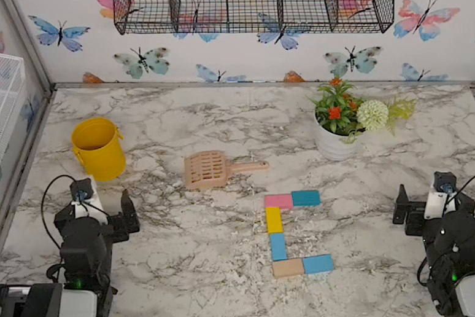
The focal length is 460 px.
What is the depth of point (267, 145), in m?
1.11
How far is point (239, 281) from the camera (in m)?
0.90
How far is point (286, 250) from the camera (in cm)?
94.0
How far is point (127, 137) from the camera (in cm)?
113.9
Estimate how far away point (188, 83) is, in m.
1.28
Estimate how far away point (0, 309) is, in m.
0.51
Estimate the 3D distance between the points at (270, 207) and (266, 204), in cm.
1.4
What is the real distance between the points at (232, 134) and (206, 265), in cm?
33.8
